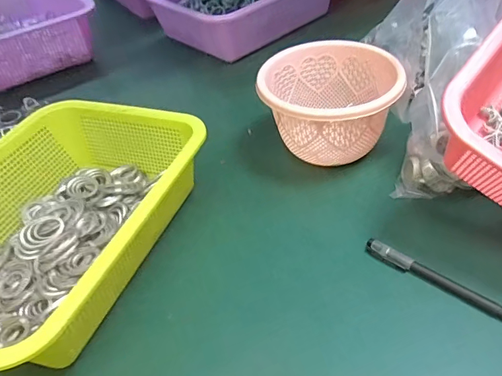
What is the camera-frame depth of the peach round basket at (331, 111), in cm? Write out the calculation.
Opposite edges: (255, 86), (406, 86)
True span across the view ≈ 16.6 cm
Span in pixels = 406 - 255 = 151 px
Focal length ≈ 400 px
Depth = focal length · true span / span in pixels = 400 · 16.6 / 151 = 44.0 cm
